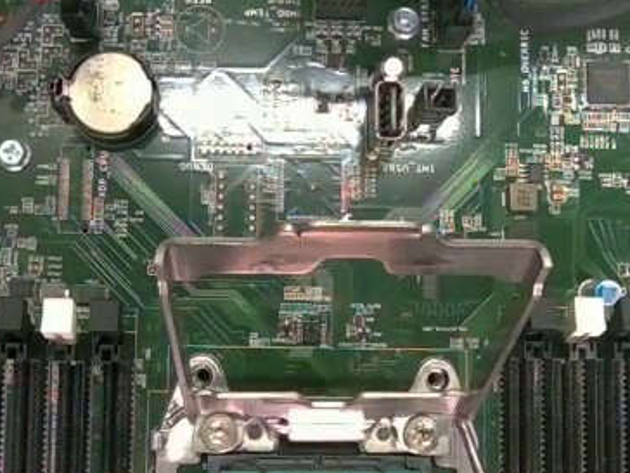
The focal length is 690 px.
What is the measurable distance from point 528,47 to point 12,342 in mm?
143

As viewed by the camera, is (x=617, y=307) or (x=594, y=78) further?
(x=594, y=78)

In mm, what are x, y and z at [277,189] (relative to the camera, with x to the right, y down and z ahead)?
(-9, -11, 168)

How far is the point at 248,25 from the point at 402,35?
0.04 metres

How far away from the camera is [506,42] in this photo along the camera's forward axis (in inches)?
7.05

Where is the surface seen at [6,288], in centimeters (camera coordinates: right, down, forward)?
(-7.4, 1.2, 16.0)

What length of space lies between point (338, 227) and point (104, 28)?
7.6cm

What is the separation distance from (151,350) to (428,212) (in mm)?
75

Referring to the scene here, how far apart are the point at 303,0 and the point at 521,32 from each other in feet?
0.18

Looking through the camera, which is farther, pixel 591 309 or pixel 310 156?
pixel 310 156

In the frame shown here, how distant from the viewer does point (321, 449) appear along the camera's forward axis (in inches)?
6.17

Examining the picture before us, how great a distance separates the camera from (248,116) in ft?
0.56

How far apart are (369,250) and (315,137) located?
3.1 cm

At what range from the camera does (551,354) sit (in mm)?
162

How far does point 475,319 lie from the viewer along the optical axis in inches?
6.57

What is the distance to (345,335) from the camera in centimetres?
16.4

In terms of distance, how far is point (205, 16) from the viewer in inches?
6.86

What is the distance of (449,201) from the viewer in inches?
6.74

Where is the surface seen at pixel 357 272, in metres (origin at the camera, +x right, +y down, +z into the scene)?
(0.010, 0.009, 0.167)

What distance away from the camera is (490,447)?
0.16 meters

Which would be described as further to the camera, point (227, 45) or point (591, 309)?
point (227, 45)
